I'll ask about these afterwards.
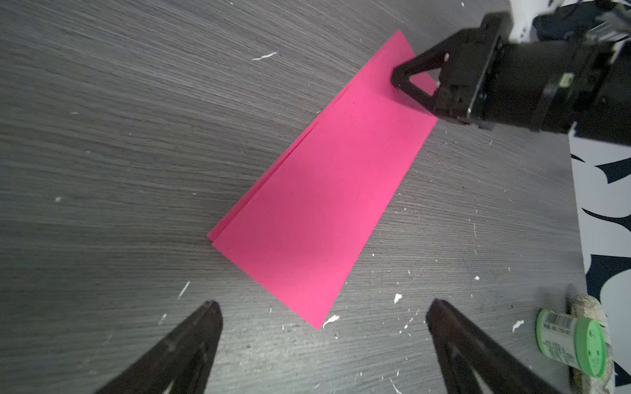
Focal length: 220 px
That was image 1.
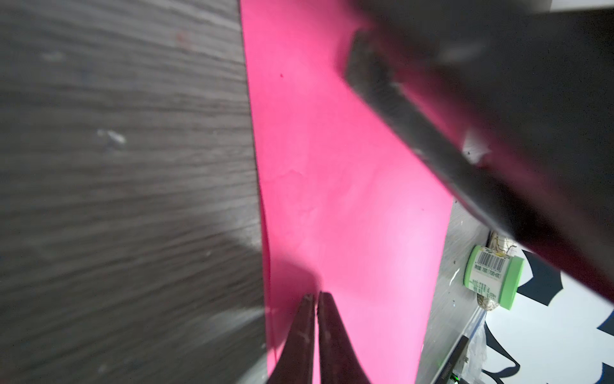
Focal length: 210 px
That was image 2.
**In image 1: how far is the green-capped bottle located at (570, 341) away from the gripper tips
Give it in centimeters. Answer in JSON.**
{"estimate_cm": 43.4}

